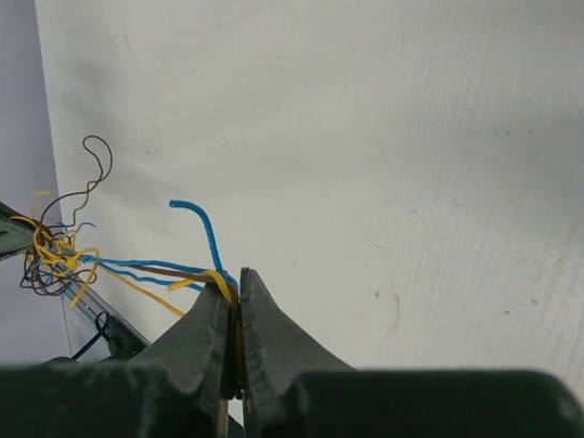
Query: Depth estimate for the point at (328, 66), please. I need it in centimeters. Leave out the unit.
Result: 32
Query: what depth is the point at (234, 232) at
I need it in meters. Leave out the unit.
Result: 0.43
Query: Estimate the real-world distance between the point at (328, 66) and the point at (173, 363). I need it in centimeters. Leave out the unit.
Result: 28
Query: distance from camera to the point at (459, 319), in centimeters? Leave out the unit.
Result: 30
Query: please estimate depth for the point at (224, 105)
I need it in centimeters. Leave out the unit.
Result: 40
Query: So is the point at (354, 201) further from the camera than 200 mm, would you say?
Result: Yes
